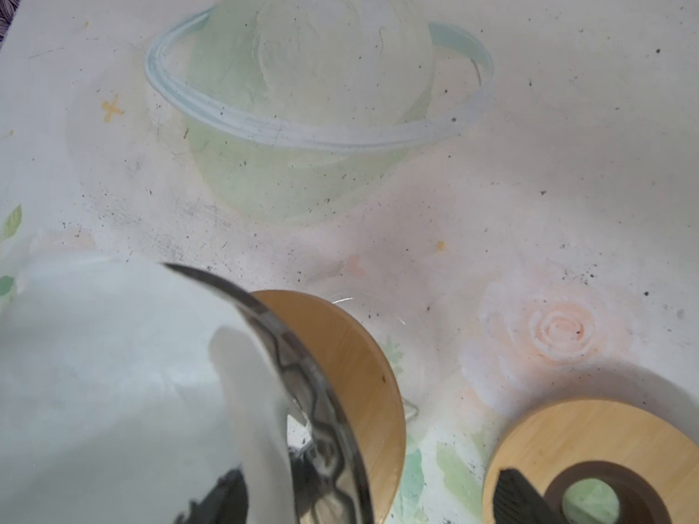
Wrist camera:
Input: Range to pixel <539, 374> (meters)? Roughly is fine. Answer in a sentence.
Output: Measured from the camera, pixel <539, 374> is 0.23 m away.
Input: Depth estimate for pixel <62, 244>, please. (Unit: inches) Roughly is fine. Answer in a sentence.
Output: Pixel <62, 244> has a depth from the camera of 14 in.
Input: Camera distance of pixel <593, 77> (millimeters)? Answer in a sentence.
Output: The camera sees pixel <593, 77> at a depth of 232 mm.
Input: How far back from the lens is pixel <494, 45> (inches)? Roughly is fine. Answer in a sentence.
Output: Measured from the camera, pixel <494, 45> is 10 in away.
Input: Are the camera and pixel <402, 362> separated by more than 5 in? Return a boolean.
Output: true
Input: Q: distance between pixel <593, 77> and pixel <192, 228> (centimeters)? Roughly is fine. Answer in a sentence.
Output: The vector from pixel <593, 77> to pixel <192, 228> has a length of 29 cm.
